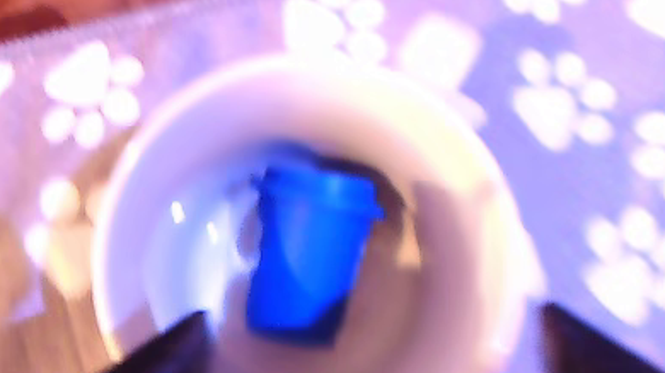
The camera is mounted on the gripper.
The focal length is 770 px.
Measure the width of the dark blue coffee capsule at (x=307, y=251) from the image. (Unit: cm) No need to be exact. 3 centimeters.
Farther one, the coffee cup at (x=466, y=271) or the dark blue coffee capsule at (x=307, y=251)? The dark blue coffee capsule.
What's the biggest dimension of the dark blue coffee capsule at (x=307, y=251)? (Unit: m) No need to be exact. 0.05 meters.
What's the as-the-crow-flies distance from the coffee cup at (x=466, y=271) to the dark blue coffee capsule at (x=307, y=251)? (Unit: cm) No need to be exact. 5 centimeters.
